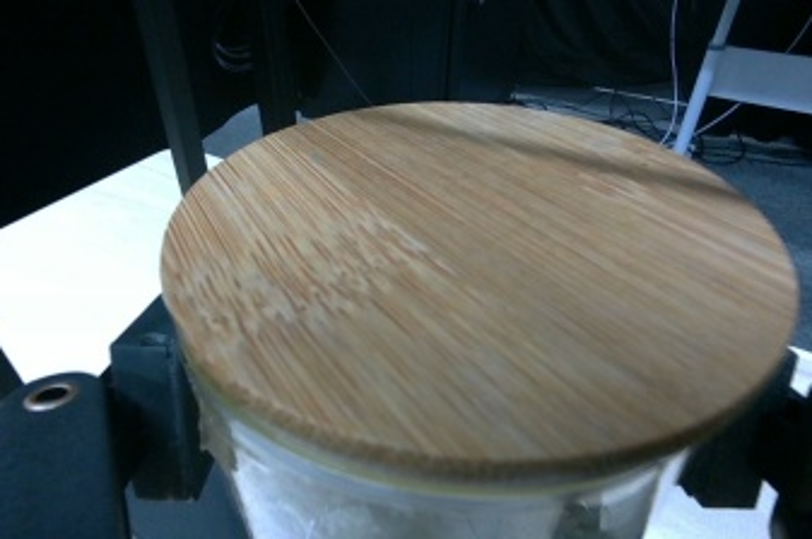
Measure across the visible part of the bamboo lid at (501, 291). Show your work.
Actual span ≈ 8.4 cm
Endpoints: (165, 291), (793, 291)
Apparent span = 793 - 165 = 628 px
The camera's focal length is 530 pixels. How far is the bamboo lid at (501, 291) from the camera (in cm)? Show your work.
Distance = focal length * actual span / apparent span = 530 * 8.4 / 628 = 7.1 cm
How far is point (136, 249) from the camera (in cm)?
39.0
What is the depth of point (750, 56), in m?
1.473
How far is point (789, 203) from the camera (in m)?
1.565
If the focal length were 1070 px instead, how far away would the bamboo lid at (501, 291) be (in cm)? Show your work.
Distance = focal length * actual span / apparent span = 1070 * 8.4 / 628 = 14.3 cm
